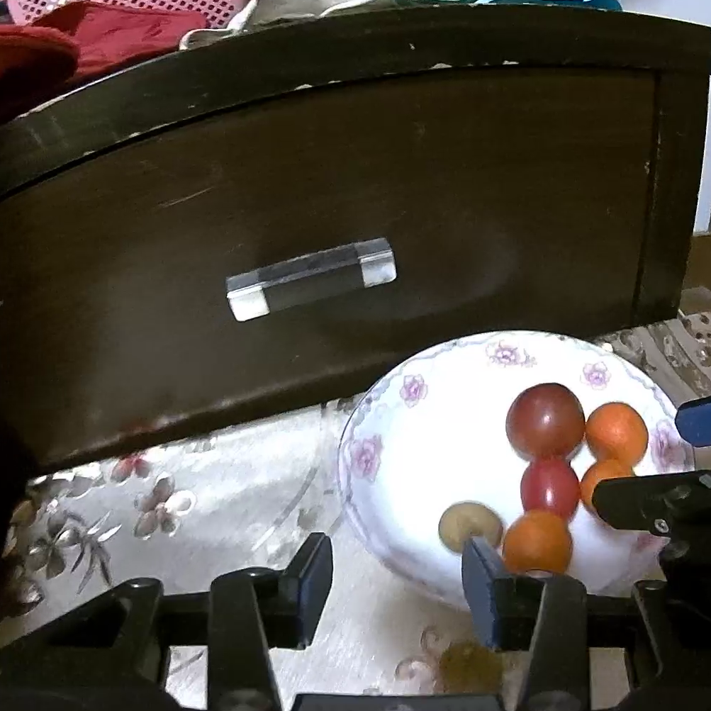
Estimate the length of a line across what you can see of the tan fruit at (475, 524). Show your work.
Actual span ≈ 2.9 cm
Edges: (438, 532), (500, 519)
Apparent span = √((500 − 438)² + (532 − 519)²) = 63 px
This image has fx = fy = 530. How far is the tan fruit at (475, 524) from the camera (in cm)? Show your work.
Distance from the camera = focal length × actual span ÷ apparent span = 530 × 2.9 ÷ 63 = 24.4 cm
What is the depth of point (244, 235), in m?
0.253
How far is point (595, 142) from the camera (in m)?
0.260
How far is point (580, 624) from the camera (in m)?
0.080
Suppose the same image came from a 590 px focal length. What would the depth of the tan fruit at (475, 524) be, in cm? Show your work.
Distance from the camera = focal length × actual span ÷ apparent span = 590 × 2.9 ÷ 63 = 27.2 cm
